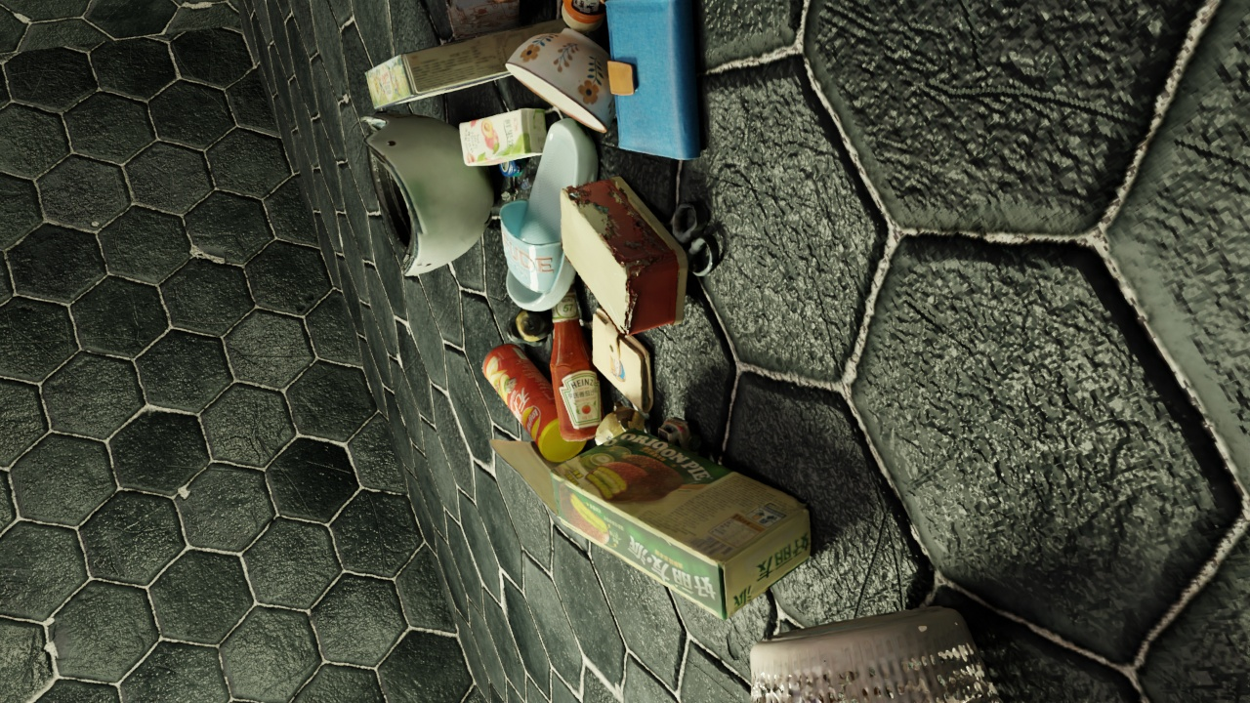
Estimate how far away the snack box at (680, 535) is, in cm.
83.6
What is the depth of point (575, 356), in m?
1.071
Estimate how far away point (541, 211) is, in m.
0.969
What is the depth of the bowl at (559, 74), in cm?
85.3
